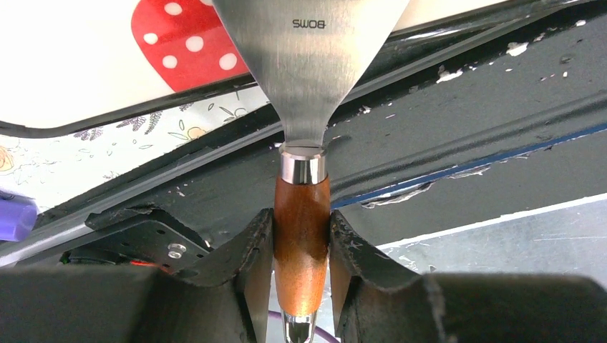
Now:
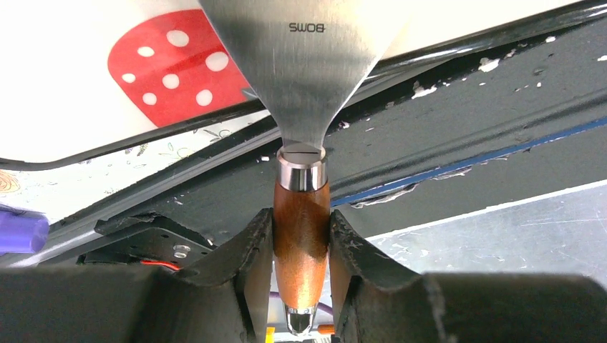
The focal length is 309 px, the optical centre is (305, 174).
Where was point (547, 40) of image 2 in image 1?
[578, 24]
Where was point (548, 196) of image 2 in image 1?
[565, 206]
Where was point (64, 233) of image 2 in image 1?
[52, 225]
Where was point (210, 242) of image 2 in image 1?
[208, 244]
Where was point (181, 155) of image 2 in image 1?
[191, 136]
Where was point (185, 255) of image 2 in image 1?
[180, 255]
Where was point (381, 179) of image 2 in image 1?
[395, 176]
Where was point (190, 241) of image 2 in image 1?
[186, 240]
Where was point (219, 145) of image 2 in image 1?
[232, 127]
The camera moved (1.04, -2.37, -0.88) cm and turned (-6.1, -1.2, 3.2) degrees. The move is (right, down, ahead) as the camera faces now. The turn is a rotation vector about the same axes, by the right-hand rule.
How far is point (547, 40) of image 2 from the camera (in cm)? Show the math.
In image 1: (578, 24)
Lens distortion: small
Corrected for the turn = (578, 24) rotated by (6.1, 1.2, -3.2) degrees = (597, -40)
Disparity in y = -40 - 40 = -80 px
Pixels from centre = -40 - 174 = -214 px
Depth = (focal length × move down - pixels from centre × move ahead) / disparity = (309 × (-2.37) - (-214) × (-0.88)) / (-80) = (-732.33 - 188.32) / (-80) = -920.65 / (-80) = 11.5 cm
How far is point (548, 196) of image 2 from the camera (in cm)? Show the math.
In image 1: (565, 206)
Lens distortion: small
Corrected for the turn = (565, 206) rotated by (6.1, 1.2, -3.2) degrees = (576, 158)
Disparity in y = 158 - 196 = -38 px
Pixels from centre = 158 - 174 = -16 px
Depth = (focal length × move down - pixels from centre × move ahead) / disparity = (309 × (-2.37) - (-16) × (-0.88)) / (-38) = (-732.33 - 14.08) / (-38) = -746.41 / (-38) = 19.6 cm
